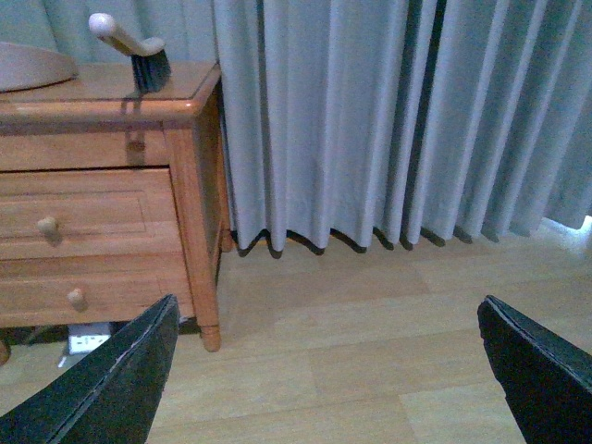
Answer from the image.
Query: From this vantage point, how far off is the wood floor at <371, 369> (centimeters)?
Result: 73.8 centimeters from the camera.
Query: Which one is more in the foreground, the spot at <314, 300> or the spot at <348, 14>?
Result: I'd say the spot at <348, 14>.
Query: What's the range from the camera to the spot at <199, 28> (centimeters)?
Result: The depth is 75.0 centimeters.
